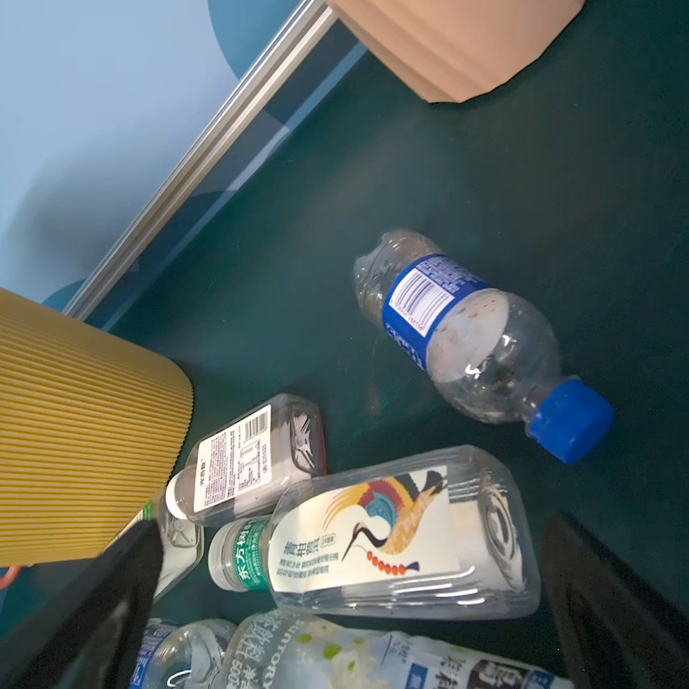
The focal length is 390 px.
> Gripper's trailing side when heading for the blue cap at pixel <570, 424>, camera view: right or left?
(a) left (b) right
(a) left
> Turning the photo 90 degrees so its left edge becomes the bottom, would the blue-capped Pepsi bottle at pixel <470, 331> be below or above the gripper?
(a) above (b) below
(a) above
